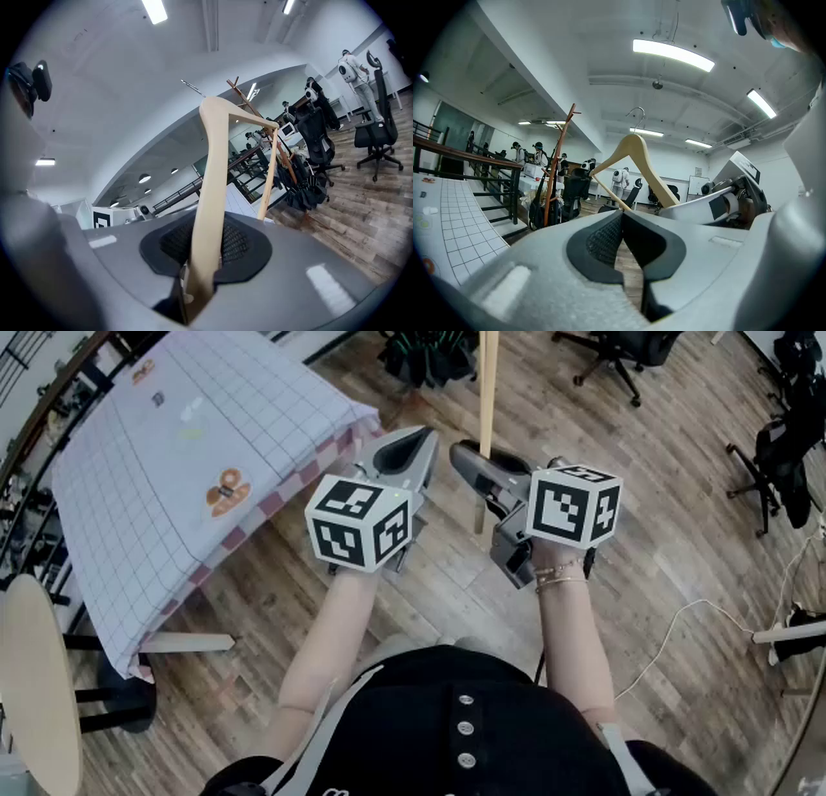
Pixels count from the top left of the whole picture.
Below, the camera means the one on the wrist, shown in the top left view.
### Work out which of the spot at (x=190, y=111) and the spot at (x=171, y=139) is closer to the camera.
The nearer one is the spot at (x=190, y=111).

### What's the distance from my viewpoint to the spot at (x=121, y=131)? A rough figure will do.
Estimated at 1.6 m.

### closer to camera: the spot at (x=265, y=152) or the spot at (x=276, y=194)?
That would be the spot at (x=276, y=194).

